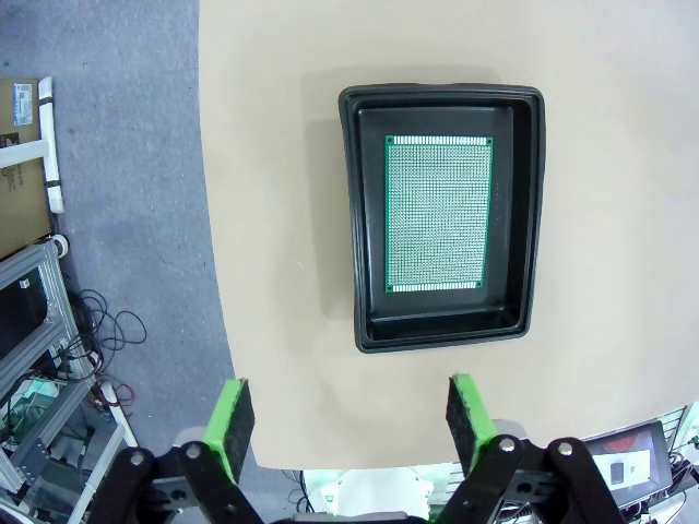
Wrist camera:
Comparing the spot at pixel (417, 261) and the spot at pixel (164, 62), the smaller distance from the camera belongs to the spot at pixel (417, 261).
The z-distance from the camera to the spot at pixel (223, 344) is 1348 millimetres.
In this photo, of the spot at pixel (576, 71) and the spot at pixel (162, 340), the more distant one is the spot at pixel (162, 340).
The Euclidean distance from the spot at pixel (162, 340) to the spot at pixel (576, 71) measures 1472 millimetres.
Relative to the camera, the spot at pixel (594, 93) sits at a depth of 250 millimetres.
